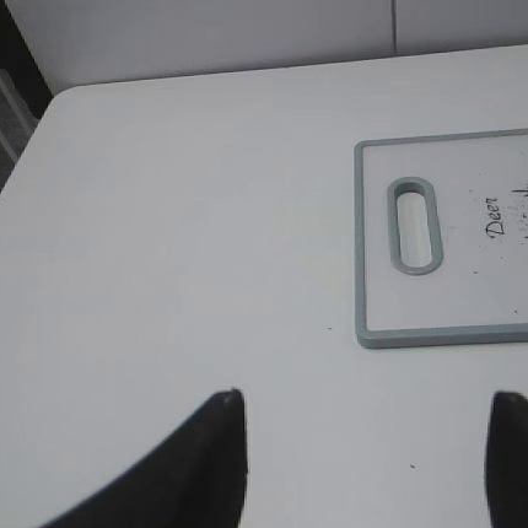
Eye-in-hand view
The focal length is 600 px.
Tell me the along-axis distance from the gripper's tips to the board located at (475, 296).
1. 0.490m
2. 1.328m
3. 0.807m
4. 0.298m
4
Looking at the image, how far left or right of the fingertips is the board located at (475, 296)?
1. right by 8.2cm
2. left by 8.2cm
1
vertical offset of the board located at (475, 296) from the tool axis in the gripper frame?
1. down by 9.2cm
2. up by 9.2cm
1
